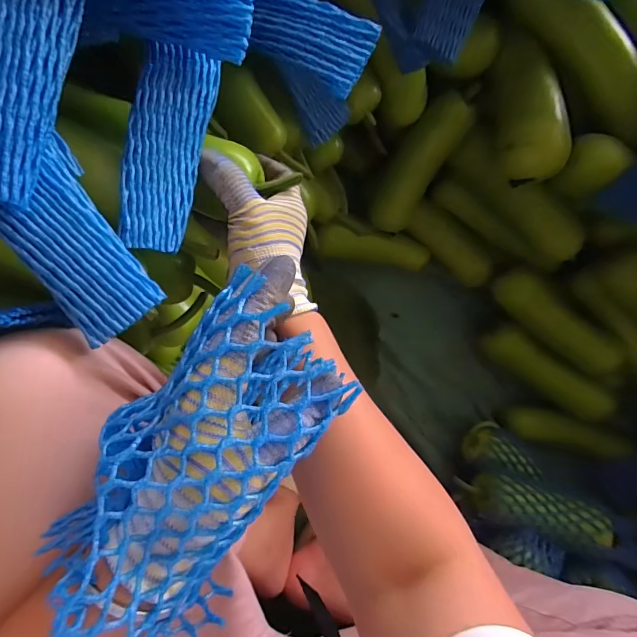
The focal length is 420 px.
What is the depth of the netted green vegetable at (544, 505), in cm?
55.2
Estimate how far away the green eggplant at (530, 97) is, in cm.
47.3
